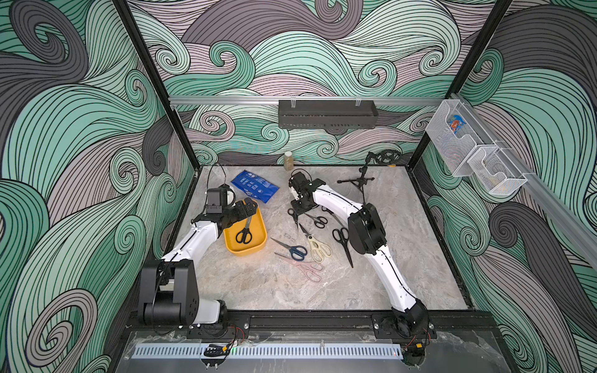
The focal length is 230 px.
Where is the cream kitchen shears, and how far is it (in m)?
(318, 249), 0.920 m
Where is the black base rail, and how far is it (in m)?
(455, 325), 0.759 m
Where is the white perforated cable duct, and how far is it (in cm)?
(149, 351), 70.5 cm
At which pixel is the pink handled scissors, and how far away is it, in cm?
(311, 269), 87.1 cm
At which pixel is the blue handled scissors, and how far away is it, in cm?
(298, 252), 91.1 cm
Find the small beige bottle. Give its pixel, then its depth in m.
(289, 160), 1.159 m
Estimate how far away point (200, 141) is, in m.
1.170
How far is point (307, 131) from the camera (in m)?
1.099
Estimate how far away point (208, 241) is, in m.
0.584
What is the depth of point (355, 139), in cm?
116.5
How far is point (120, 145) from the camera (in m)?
0.732
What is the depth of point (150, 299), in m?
0.424
